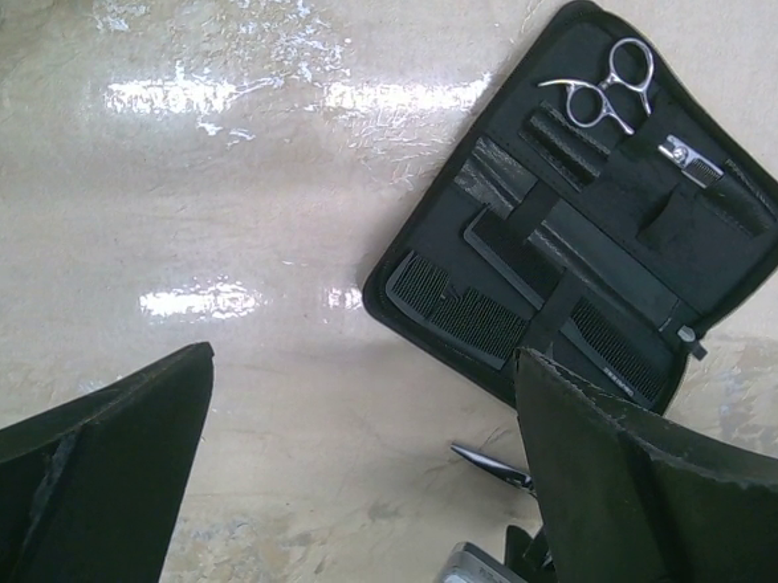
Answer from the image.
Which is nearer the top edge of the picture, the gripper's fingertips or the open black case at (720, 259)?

The open black case at (720, 259)

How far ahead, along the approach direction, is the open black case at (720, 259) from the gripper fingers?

14.5 centimetres

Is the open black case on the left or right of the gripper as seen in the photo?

Right

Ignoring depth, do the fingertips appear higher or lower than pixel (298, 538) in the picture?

Higher

